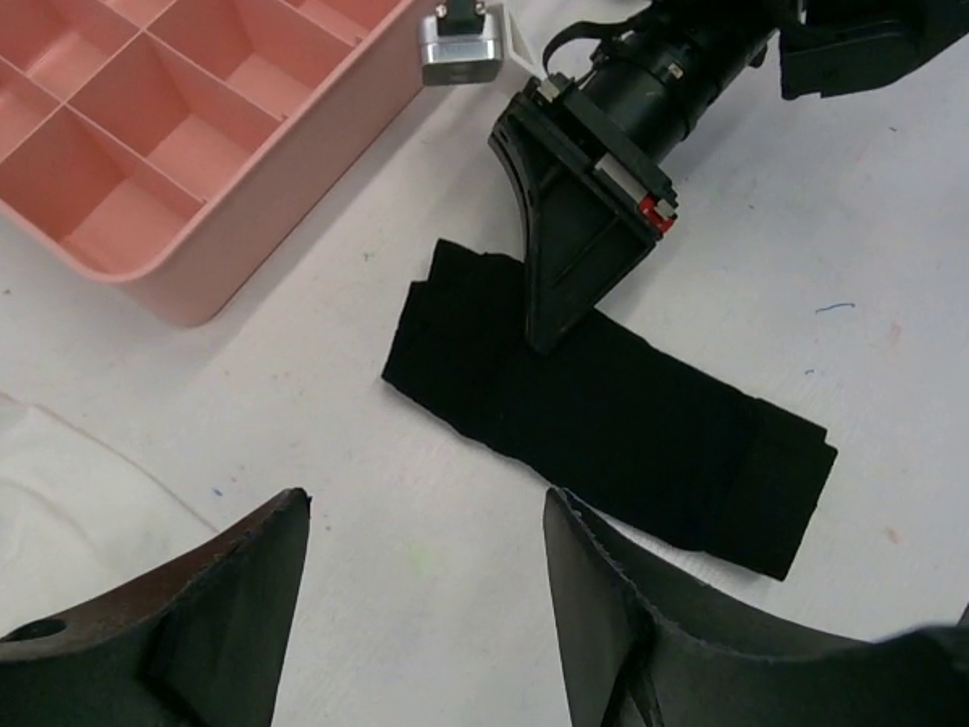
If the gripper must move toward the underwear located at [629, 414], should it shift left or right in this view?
right

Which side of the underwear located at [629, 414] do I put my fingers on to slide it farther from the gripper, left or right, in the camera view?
left

